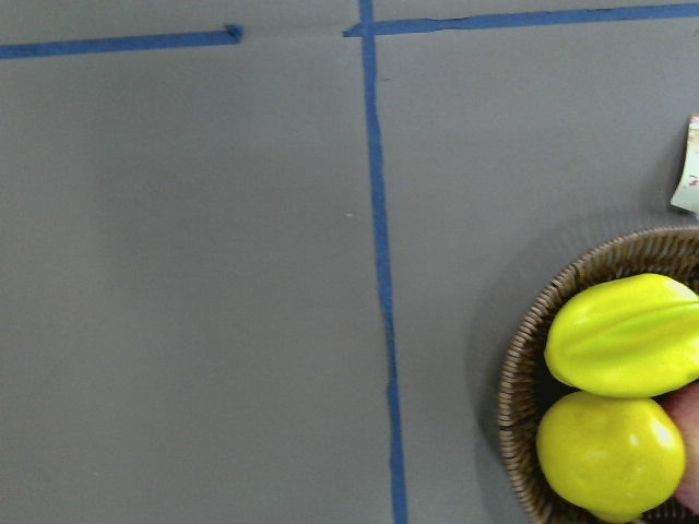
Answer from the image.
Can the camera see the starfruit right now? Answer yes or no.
Yes.
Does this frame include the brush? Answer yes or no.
No.
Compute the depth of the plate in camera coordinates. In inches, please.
Not in view.
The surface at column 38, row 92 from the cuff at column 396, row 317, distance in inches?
Can't see any cuff.
